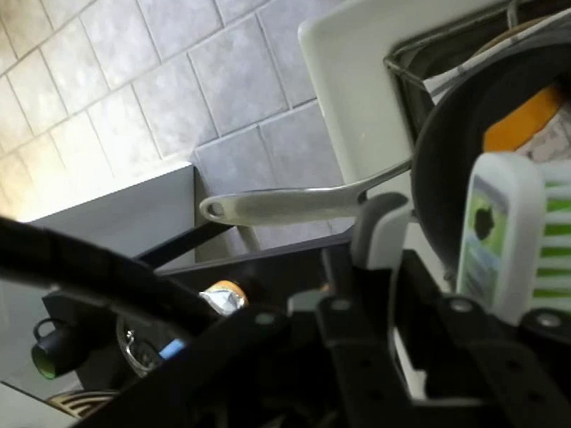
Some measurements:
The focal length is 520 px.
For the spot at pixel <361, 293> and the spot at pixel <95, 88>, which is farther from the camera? spot at pixel <95, 88>
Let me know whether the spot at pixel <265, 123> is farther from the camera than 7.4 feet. No
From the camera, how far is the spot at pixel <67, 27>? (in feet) 6
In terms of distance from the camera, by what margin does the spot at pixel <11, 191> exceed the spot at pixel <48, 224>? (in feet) 4
